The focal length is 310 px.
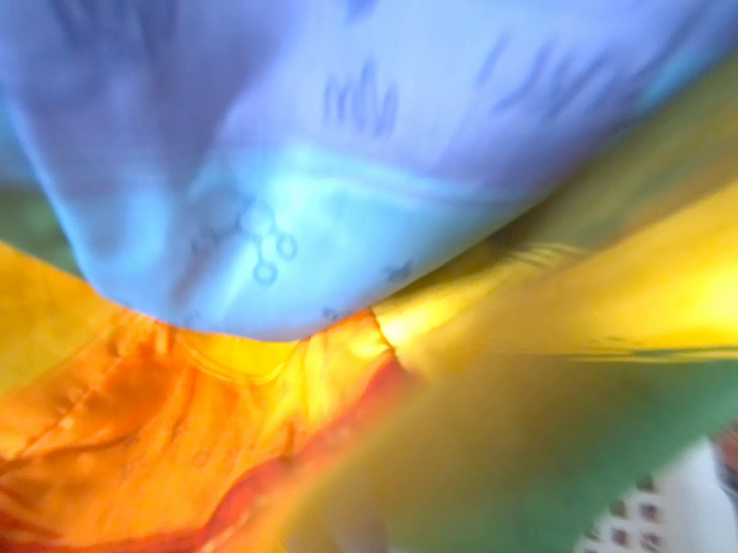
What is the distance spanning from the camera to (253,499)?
78 mm

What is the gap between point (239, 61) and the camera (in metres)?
0.046

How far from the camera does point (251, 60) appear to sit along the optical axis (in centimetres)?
4.6

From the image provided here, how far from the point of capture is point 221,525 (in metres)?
0.069

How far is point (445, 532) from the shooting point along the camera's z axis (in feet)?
0.257

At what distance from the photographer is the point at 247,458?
0.095 metres
